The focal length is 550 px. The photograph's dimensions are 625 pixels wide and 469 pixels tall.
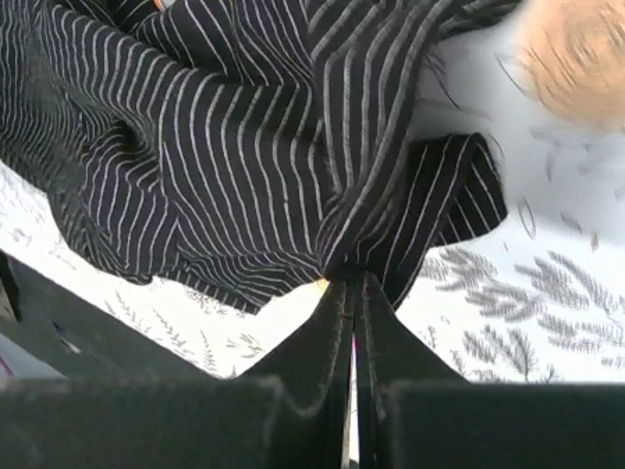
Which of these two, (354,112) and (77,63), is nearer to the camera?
(354,112)

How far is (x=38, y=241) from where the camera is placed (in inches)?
15.20

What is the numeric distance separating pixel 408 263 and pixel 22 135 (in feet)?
0.825

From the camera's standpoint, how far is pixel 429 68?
16.5 centimetres

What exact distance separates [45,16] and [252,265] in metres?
0.130

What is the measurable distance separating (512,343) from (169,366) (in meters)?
0.240

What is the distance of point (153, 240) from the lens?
0.243 m

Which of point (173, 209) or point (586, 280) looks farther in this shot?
point (173, 209)

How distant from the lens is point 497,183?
0.170m

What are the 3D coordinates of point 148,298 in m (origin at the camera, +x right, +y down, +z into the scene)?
(-0.097, 0.038, 0.337)

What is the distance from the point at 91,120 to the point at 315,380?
214mm

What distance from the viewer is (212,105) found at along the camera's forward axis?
0.605 feet

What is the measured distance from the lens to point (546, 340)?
0.188 m

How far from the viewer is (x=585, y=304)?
0.173m

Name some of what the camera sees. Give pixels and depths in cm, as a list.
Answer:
- fabric [222,112]: 18.3 cm

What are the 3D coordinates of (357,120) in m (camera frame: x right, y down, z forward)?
(0.012, -0.030, 0.142)

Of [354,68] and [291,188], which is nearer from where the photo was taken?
[354,68]

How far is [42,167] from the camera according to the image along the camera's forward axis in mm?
313
